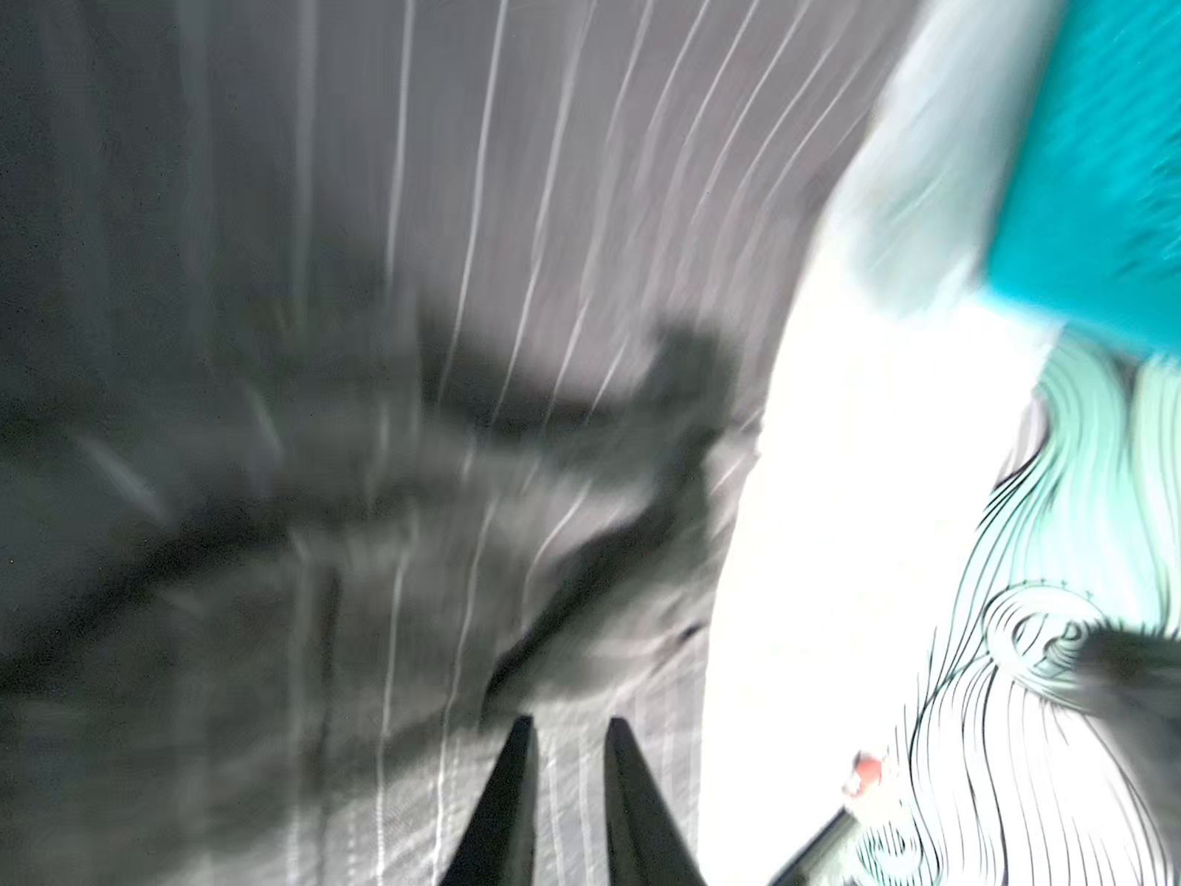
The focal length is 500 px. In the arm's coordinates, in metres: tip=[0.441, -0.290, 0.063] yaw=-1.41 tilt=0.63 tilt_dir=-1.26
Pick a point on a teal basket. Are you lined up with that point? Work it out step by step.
Teal basket: pixel (1144, 219)
Going straight down, the gripper lands at: (454, 595)
Offset right in the picture ≈ 0.302 m
Offset up in the picture ≈ 0.093 m
Picture right, in the arm's axes = (cos(yaw), sin(yaw)) = (cos(-1.41), sin(-1.41)) = (0.160, -0.987)
Picture up, in the arm's axes = (-sin(yaw), cos(yaw)) = (0.987, 0.160)
Move = offset right × picture right + offset up × picture up = 0.302 × (0.160, -0.987) + 0.093 × (0.987, 0.160) = (0.140, -0.283) m
New position = tip + move = (0.441, -0.290) + (0.140, -0.283) = (0.581, -0.573) m
Length of the move = √(0.140² + (-0.283)²) = 0.316 m
Lined up (within 0.02 m)? 0.316 ≥ 0.02, so no
